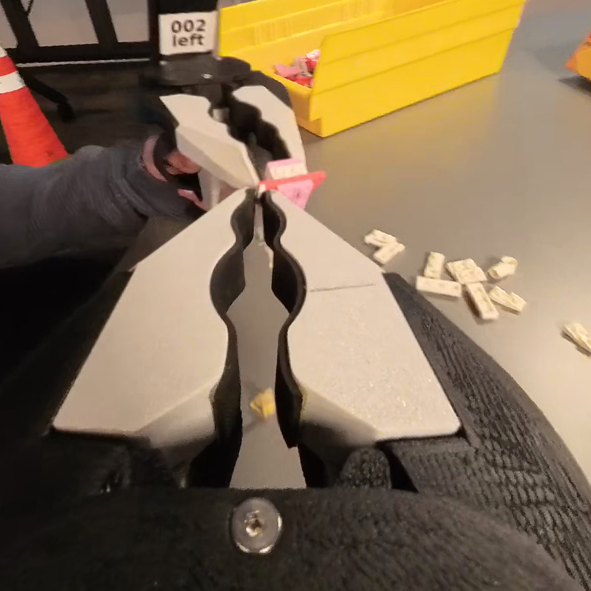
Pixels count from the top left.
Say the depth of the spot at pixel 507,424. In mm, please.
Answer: 72 mm.
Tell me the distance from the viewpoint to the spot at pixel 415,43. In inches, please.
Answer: 15.5 in.
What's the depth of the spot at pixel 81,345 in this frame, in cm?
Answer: 7.8 cm.
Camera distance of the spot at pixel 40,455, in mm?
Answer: 63 mm.
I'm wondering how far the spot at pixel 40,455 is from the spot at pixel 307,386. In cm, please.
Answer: 4.1 cm.
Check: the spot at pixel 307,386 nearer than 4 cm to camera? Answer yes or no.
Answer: No.
